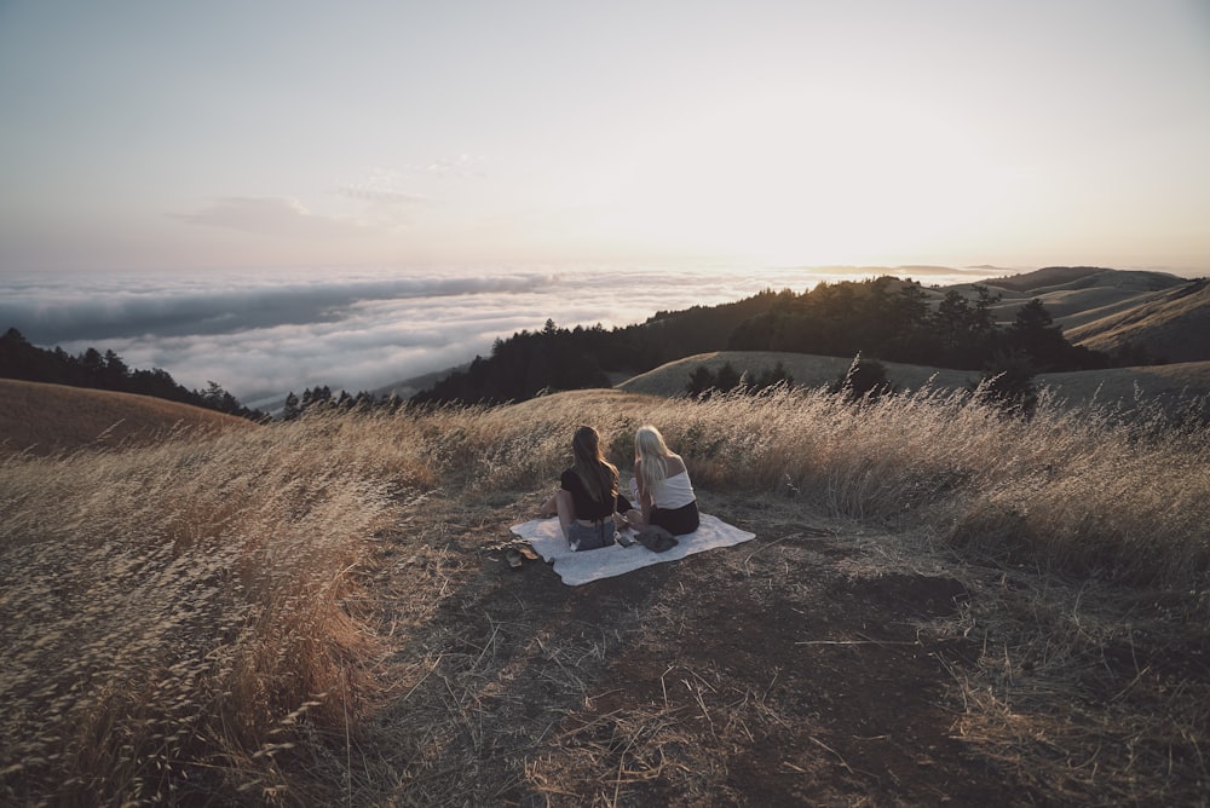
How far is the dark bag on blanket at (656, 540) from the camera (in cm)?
482.0
